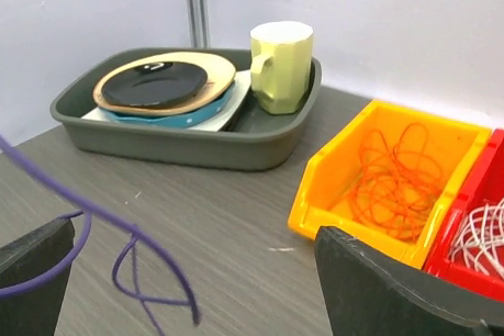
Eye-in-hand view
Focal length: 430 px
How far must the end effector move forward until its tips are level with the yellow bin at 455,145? 0.224 m
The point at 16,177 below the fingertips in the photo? No
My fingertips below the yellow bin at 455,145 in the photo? Yes
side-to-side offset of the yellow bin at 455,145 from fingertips Right by 0.257 m
